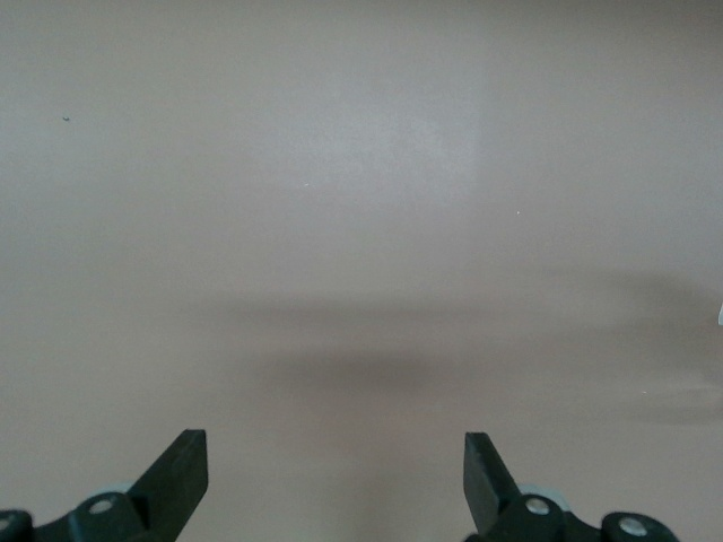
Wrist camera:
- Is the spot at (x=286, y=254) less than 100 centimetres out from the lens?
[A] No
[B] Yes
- [B]
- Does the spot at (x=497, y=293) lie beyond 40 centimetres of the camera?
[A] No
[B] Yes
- [B]
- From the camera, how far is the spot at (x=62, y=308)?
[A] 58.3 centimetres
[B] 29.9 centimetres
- [A]
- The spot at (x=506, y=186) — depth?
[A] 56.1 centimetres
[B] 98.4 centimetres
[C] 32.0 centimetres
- [A]
